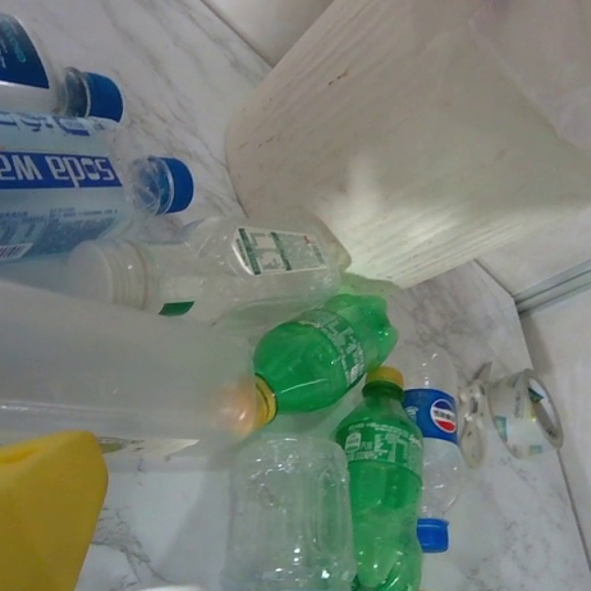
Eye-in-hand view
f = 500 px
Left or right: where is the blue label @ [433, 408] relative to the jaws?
I'd say right.
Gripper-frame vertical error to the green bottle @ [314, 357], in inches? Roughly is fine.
Go 4 in down.
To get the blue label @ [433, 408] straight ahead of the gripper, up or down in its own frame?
It's down.
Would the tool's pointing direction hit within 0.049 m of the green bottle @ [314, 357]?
No
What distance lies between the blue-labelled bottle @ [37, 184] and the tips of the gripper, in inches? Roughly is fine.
I estimate 7 in.
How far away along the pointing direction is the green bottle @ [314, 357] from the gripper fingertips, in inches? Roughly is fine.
The green bottle @ [314, 357] is 7 in ahead.
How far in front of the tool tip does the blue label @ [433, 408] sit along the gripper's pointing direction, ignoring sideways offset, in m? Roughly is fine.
The blue label @ [433, 408] is 0.23 m ahead.
